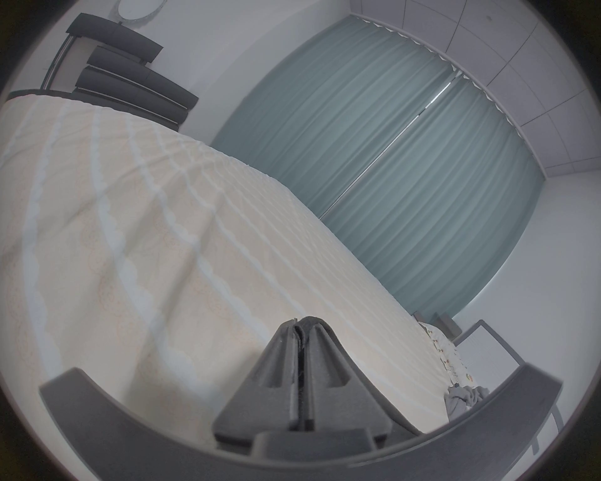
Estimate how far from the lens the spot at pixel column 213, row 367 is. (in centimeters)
Approx. 8.6 cm.

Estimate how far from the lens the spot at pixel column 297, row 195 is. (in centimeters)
Approx. 148.9 cm.

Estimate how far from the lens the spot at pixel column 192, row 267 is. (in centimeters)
Approx. 13.6 cm.

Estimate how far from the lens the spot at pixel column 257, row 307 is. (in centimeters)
Approx. 16.3 cm.

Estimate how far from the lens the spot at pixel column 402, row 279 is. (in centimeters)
Approx. 130.0 cm.

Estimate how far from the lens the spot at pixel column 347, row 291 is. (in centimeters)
Approx. 40.9 cm.

